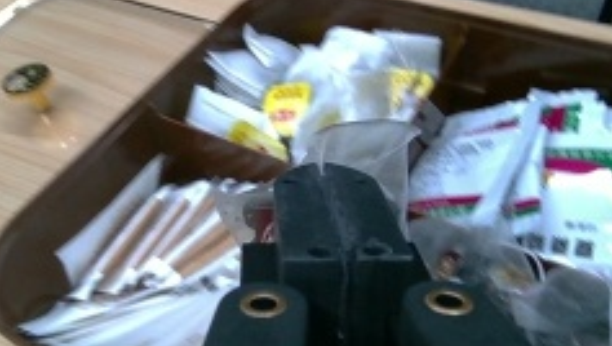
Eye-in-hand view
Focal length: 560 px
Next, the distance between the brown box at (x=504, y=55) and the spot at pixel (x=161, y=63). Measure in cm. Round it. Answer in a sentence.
Measured in 3D, the distance from the brown box at (x=504, y=55) to the spot at pixel (x=161, y=63) is 24 cm.
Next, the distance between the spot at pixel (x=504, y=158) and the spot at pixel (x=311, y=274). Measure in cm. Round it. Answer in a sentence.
Measured in 3D, the distance from the spot at pixel (x=504, y=158) to the spot at pixel (x=311, y=274) is 20 cm.
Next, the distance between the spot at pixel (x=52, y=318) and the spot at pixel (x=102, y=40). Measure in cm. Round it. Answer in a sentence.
Measured in 3D, the distance from the spot at pixel (x=52, y=318) to the spot at pixel (x=102, y=40) is 27 cm.
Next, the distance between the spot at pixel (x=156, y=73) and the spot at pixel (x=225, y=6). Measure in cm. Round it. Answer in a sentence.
Measured in 3D, the distance from the spot at pixel (x=156, y=73) to the spot at pixel (x=225, y=6) is 9 cm.
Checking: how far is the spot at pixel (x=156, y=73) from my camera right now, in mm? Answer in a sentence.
The spot at pixel (x=156, y=73) appears at a camera distance of 399 mm.
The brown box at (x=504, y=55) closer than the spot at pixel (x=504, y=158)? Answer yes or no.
no
